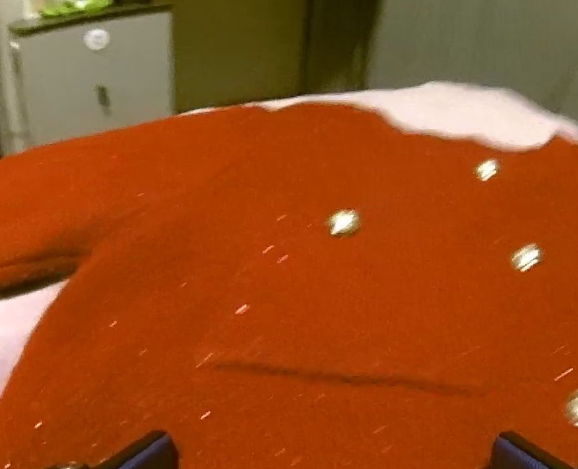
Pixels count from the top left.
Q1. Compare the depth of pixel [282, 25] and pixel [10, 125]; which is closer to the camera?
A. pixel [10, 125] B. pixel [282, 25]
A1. A

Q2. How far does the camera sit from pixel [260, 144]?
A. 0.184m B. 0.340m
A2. B

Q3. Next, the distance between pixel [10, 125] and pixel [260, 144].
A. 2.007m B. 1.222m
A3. B

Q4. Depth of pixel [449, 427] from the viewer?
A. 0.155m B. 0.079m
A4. A

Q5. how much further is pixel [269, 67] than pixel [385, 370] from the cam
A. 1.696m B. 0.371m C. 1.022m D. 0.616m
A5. A

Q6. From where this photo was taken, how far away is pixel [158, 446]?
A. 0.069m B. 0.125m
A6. B

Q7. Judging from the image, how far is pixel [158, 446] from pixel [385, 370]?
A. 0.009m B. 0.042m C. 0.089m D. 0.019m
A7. C

